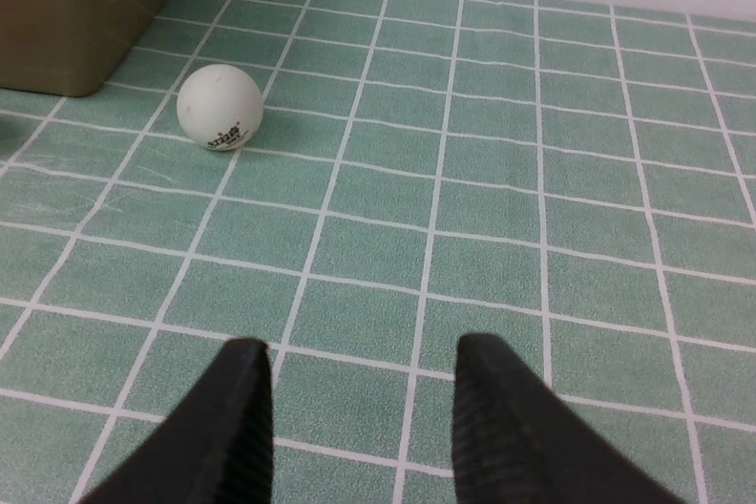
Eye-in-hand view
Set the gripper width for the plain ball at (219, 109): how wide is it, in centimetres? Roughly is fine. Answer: It's about 4 centimetres across.
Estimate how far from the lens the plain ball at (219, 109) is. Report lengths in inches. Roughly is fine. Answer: The depth is 15 inches.
